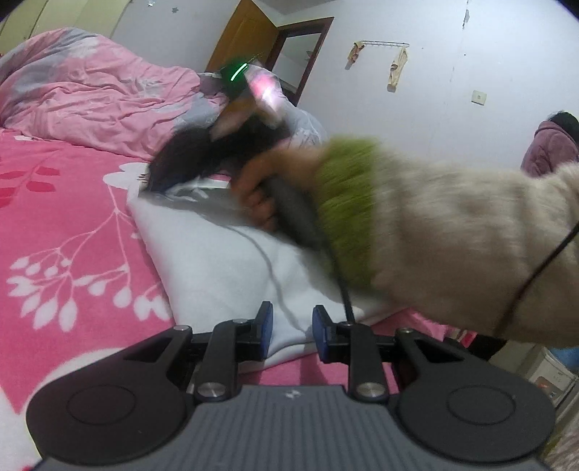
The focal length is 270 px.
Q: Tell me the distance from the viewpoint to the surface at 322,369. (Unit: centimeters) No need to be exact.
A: That's 14 cm.
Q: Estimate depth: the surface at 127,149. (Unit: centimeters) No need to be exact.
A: Roughly 48 cm from the viewpoint.
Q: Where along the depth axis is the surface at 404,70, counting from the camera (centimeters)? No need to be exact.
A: Close to 139 cm.
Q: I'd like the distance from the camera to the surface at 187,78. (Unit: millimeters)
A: Around 764 mm.
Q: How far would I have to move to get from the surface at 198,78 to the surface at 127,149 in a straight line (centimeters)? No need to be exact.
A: It comes to 49 cm.
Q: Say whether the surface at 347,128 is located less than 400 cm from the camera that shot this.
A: yes
